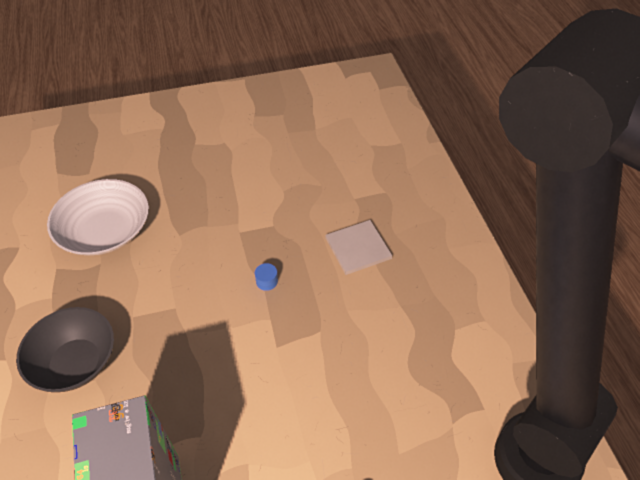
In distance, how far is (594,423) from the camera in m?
0.566

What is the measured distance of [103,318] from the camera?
2.489 ft

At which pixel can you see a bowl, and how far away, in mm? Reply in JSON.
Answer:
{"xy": [97, 217], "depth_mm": 905}

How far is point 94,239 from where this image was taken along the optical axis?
879 mm

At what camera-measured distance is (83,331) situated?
2.553ft

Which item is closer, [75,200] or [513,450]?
[513,450]

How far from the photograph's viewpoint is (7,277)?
33.24 inches

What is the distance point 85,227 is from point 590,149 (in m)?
0.735

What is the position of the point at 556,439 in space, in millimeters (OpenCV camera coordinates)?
(212, 179, 555)

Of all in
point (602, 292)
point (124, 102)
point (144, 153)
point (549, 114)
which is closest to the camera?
point (549, 114)

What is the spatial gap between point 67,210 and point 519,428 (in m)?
0.673

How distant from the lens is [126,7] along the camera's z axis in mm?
2486

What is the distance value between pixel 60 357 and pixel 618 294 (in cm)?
138.6

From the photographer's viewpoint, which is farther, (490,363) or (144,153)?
(144,153)

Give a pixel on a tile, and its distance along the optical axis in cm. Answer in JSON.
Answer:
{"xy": [358, 247], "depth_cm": 86.1}

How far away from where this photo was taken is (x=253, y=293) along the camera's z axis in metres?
0.824

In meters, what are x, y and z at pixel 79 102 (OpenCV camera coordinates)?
(-0.824, -0.471, 2.117)

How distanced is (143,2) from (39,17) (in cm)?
40.8

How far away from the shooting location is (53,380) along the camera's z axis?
74.1 centimetres
